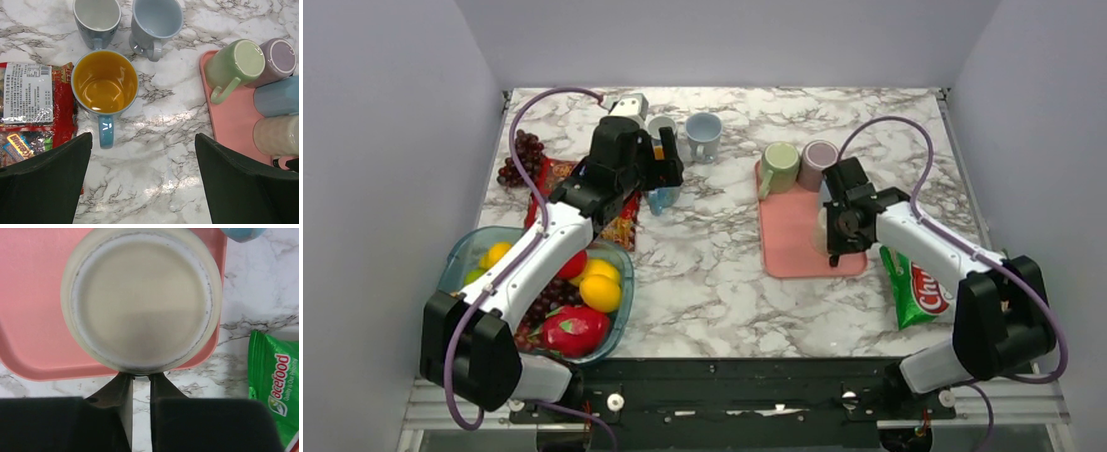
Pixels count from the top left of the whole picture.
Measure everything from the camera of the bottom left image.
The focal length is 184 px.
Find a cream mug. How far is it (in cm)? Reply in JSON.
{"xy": [142, 298], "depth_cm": 10.1}
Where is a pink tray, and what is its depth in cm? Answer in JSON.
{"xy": [32, 298], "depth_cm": 16.8}
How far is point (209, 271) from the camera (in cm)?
9.8
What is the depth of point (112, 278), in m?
0.096
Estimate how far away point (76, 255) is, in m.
0.091
